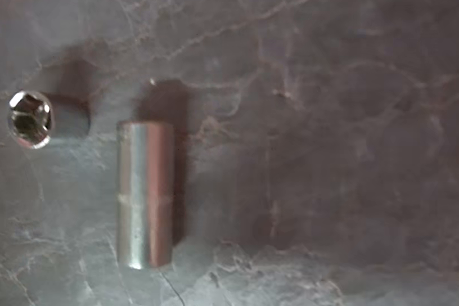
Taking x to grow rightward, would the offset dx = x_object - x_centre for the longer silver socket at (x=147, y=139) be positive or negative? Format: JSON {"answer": "negative"}
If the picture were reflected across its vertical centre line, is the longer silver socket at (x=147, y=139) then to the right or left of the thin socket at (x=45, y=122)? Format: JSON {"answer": "left"}
